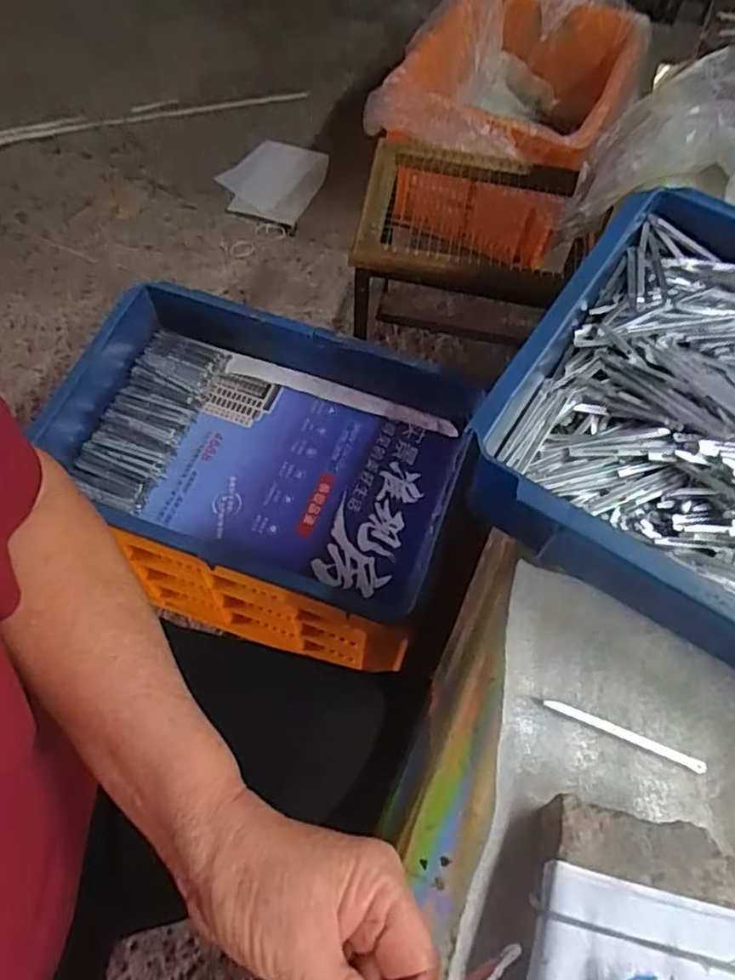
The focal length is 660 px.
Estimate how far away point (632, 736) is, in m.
0.356
